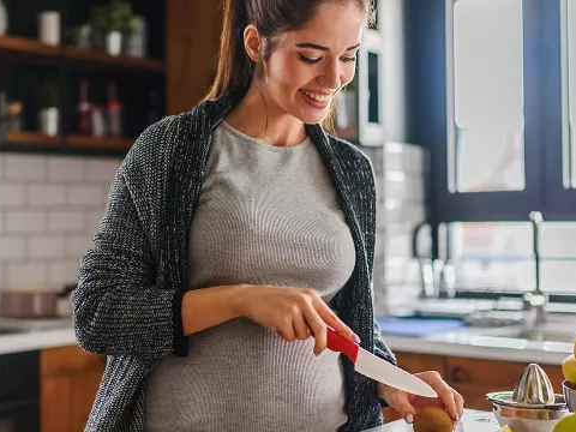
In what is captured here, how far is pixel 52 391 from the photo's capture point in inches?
127

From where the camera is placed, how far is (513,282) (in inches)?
152

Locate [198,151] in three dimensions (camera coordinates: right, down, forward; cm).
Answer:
(-14, -10, 157)

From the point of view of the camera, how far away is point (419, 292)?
3.96 metres

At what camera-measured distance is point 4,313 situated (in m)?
3.60

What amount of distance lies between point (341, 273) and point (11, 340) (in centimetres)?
176

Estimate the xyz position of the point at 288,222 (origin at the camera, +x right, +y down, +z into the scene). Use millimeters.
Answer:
(1, 10, 1588)

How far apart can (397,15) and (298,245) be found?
271 centimetres

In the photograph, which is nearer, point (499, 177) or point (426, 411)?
point (426, 411)

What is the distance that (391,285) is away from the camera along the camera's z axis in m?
3.86

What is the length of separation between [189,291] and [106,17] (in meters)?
2.76

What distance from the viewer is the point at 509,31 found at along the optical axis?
3896 mm

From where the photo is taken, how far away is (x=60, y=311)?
360 centimetres

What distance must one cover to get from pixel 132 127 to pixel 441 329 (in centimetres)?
165

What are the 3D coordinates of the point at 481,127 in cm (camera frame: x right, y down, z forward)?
(74, -34, 398)

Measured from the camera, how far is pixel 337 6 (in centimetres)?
155

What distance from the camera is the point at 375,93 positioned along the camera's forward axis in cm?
389

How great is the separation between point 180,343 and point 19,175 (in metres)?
2.55

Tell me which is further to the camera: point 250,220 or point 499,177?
point 499,177

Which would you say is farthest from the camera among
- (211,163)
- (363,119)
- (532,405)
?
(363,119)

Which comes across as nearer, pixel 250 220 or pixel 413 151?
pixel 250 220

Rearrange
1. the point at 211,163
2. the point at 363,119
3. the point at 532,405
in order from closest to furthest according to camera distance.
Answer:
the point at 532,405
the point at 211,163
the point at 363,119

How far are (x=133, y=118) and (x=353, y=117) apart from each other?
1.02m
